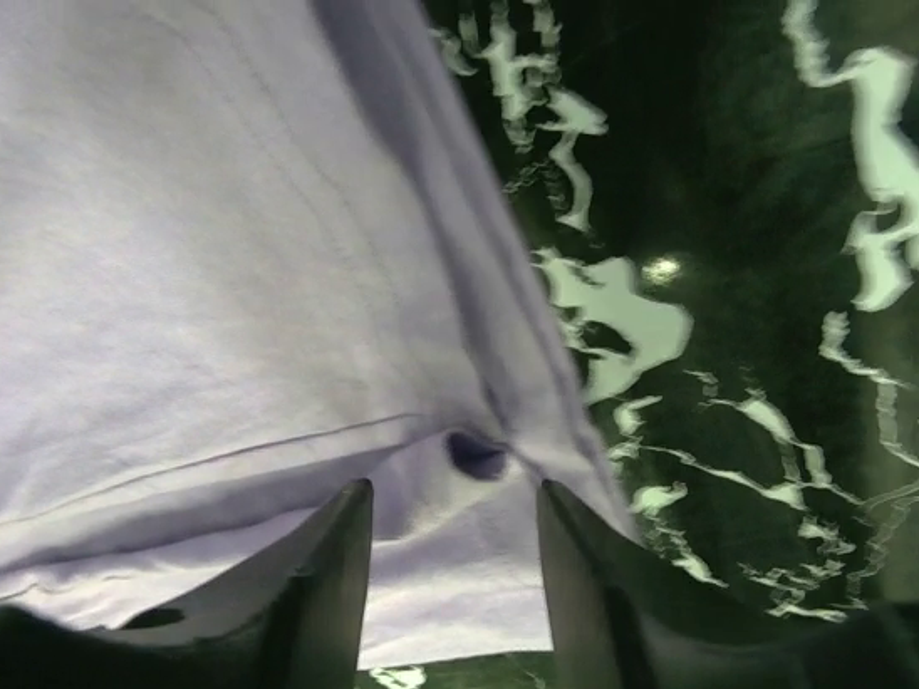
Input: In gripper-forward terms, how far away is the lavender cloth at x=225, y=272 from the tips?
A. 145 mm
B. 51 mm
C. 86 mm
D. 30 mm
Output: D.
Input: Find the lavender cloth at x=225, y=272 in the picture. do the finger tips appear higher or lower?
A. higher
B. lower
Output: B.
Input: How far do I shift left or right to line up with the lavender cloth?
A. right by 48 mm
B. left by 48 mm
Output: B.
